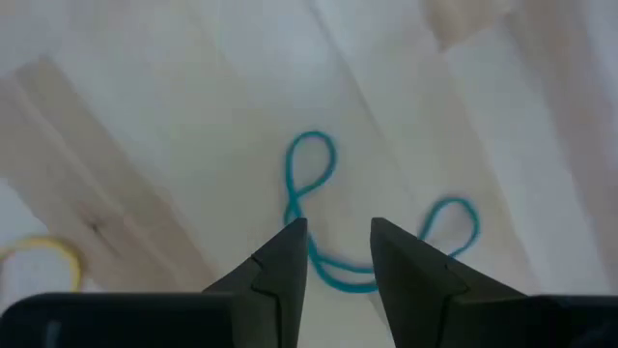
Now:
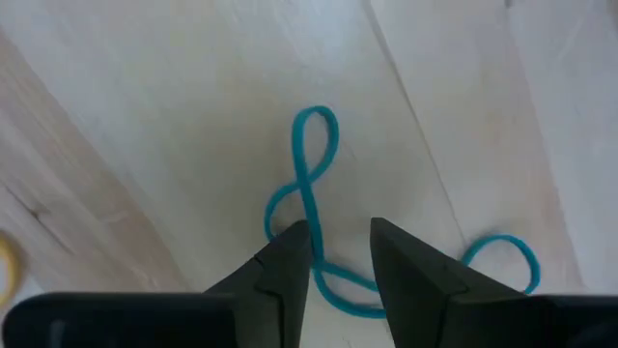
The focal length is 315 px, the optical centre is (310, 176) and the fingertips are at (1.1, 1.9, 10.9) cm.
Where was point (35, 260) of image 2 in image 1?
[93, 265]
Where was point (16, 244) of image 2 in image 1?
[79, 251]
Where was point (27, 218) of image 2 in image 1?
[87, 231]
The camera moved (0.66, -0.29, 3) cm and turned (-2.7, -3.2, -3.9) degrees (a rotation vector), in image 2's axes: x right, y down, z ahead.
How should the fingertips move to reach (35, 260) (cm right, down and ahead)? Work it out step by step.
Match in image 1: (93, 265)
Lens distortion: small
Without the rotation = (93, 265) rotated by (2.7, 3.2, 3.9) degrees = (115, 233)
Shift in x = 115 - 35 = 80 px
Pixels from centre = 115 - 310 = -195 px
Depth = (focal length · move right - pixels from centre · move ahead) / shift = (315 · 0.66 - (-195) · 3) / 80 = (207.9 - (-585)) / 80 = 792.9 / 80 = 9.9 cm
Right of the camera ≈ -8.8 cm
Down from the camera ≈ 2.7 cm
From the fingertips = (right, down, depth) - fingertips = (-8.8, 2.7, 9.9) - (1.1, 1.9, 10.9) = (-9.9, 0.8, -1.0) cm
Between the fingers? no
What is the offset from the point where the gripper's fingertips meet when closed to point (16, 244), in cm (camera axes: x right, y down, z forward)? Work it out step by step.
Match in image 1: (79, 251)
Lens distortion: small
Without the rotation = (79, 251) rotated by (2.7, 3.2, 3.9) degrees = (103, 218)
Shift in x = 103 - 16 = 87 px
Pixels from centre = 103 - 310 = -207 px
Depth = (focal length · move right - pixels from centre · move ahead) / shift = (315 · 0.66 - (-207) · 3) / 87 = (207.9 - (-621)) / 87 = 828.9 / 87 = 9.5 cm
Right of the camera = (x - centre x) · depth / focal length = (16 - 310) · 9.5 / 315 = -8.9 cm
Down from the camera = (y - centre y) · depth / focal length = (244 - 176) · 9.5 / 315 = 2.1 cm
From the fingertips = (right, down, depth) - fingertips = (-8.9, 2.1, 9.5) - (1.1, 1.9, 10.9) = (-10.0, 0.2, -1.4) cm
Between the fingers? no
